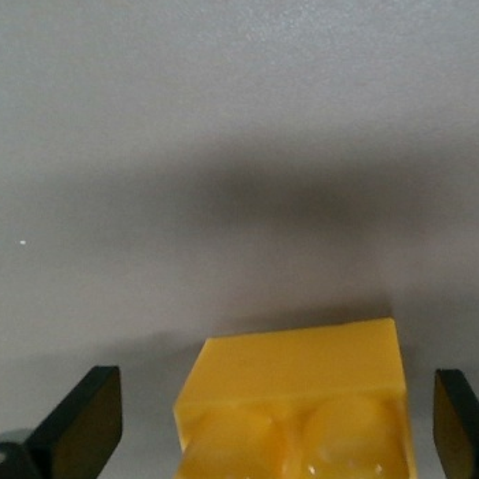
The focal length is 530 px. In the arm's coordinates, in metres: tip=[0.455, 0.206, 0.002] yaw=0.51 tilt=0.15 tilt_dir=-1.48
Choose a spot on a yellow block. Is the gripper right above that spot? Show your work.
Yellow block: pixel (283, 412)
Where the gripper would land: (280, 380)
Offset right in the image ≈ 0.005 m
Offset up in the image ≈ 0.009 m (as if seen from straight overhead; perspective puts the point's pixel below the landing spot)
Image right, in the arm's axes = (cos(yaw), sin(yaw)) = (cos(0.51), sin(0.51)) = (0.873, 0.488)
Image up, in the arm's axes = (-sin(yaw), cos(yaw)) = (-0.488, 0.873)
Move = offset right × image right + offset up × image up = 0.005 × (0.873, 0.488) + 0.009 × (-0.488, 0.873) = (0.000, 0.010) m
New position = tip + move = (0.455, 0.206) + (0.000, 0.010) = (0.455, 0.216) m
Distance to move = √(0.000² + 0.010²) = 0.010 m
Lined up (within 0.02 m)? 0.010 < 0.02, so yes
